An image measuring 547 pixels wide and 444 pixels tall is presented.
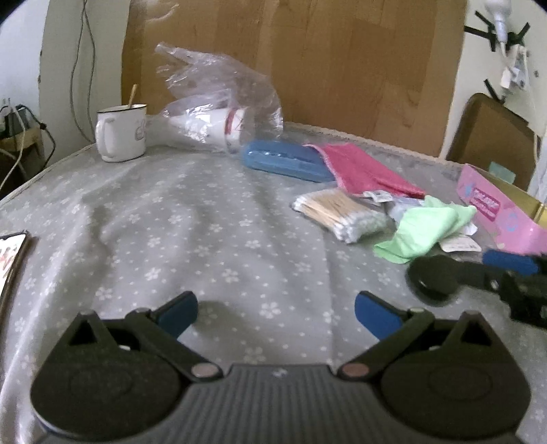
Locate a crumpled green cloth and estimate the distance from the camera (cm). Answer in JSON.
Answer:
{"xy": [424, 229], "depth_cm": 22.3}

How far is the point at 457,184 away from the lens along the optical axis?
0.453 metres

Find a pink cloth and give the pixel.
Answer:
(365, 167)

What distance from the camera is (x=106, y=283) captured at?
0.141 metres

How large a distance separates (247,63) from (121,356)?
514mm

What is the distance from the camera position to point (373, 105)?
17.74 inches

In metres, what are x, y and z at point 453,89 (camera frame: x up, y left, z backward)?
(0.323, -0.385, -0.401)

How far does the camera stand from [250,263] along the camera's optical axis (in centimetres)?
18.3

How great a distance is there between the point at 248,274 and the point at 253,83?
370 mm

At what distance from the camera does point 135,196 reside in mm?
238

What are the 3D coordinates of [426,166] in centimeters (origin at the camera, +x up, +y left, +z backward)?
(15.8, -33.8, -50.4)

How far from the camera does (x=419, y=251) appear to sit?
8.18 inches

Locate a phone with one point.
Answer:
(10,259)

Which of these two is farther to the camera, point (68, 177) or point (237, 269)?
point (68, 177)

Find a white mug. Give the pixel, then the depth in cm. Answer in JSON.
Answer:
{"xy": [119, 131], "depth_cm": 30.1}

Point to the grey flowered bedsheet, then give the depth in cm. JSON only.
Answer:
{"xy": [204, 222], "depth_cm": 21.6}

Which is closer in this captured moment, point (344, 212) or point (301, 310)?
point (301, 310)

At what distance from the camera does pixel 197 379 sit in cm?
5.6

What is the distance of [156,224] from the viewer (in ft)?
0.662

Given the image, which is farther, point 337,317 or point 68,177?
point 68,177

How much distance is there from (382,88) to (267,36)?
0.251 metres

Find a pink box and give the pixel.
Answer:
(503, 212)

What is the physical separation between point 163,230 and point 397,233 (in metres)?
0.208
